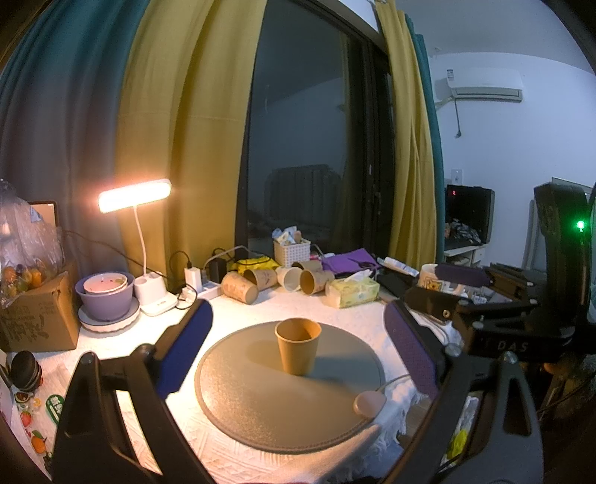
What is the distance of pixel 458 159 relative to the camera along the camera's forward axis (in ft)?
5.440

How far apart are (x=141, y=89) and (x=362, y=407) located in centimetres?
74.1

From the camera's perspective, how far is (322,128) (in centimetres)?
103.2

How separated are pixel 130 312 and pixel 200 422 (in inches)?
12.99

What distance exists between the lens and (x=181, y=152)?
1.661 feet

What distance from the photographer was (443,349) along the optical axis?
0.067m

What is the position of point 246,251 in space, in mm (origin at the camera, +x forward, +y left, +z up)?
(745, 167, -37)

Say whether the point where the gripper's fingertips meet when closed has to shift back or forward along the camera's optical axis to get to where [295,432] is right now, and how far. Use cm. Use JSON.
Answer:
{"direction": "forward", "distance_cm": 8.0}

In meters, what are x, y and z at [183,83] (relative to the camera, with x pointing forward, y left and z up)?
(0.448, 0.305, 0.422)

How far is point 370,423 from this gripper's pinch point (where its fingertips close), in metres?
0.245

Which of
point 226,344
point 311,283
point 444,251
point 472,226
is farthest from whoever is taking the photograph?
point 472,226

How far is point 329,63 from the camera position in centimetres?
98.3

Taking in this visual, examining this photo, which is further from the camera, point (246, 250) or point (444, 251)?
point (444, 251)

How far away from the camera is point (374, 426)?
212mm

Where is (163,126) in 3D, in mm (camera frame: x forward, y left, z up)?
(430, 322, 276)

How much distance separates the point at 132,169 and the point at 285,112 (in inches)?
25.46

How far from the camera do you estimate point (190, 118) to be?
1.581 ft

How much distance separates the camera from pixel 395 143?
1115mm

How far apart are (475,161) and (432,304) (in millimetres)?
2254

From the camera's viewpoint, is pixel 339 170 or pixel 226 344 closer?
pixel 226 344

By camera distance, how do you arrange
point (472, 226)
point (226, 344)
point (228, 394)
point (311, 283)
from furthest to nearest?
point (472, 226), point (311, 283), point (226, 344), point (228, 394)

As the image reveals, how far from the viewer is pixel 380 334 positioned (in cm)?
42.9

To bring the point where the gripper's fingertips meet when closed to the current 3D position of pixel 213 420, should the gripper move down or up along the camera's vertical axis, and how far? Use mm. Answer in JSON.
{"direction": "down", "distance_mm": 203}

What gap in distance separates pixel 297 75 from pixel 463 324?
1.089 m

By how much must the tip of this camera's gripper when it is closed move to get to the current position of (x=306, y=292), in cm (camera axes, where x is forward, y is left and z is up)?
(49.9, -2.5, -10.9)

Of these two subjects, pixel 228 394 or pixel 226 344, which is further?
pixel 226 344

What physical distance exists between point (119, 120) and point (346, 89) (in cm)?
123.6
